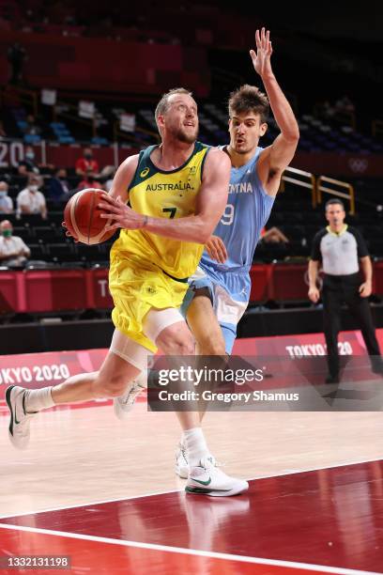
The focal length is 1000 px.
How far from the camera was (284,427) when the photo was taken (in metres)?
8.59

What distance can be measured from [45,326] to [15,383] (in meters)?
1.62

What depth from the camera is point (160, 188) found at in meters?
5.80

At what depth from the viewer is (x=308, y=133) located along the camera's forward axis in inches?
1223

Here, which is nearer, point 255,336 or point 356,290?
point 356,290

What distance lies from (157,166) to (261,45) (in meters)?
1.04

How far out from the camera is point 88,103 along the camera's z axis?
1051 inches

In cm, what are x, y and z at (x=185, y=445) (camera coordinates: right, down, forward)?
(-3, 90, 568)

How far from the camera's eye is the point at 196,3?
3575 centimetres

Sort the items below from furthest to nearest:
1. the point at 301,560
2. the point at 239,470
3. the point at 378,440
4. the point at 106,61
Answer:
1. the point at 106,61
2. the point at 378,440
3. the point at 239,470
4. the point at 301,560

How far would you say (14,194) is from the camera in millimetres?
18797

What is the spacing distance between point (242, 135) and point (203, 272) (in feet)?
3.26

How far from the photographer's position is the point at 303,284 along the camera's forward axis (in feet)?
55.6

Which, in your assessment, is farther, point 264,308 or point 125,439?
point 264,308

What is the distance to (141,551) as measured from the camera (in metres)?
4.21

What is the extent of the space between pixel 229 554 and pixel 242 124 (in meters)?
3.49

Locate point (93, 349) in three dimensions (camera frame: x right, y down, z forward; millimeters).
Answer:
(-1241, 789, 12609)

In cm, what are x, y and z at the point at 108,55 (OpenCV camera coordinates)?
(-242, -673, 2902)

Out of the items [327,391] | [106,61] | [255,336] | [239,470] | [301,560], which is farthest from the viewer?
[106,61]

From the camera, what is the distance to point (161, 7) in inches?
1297

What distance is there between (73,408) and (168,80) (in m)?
20.9

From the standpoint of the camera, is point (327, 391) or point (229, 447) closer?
point (229, 447)

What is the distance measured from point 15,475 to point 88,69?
2361 centimetres
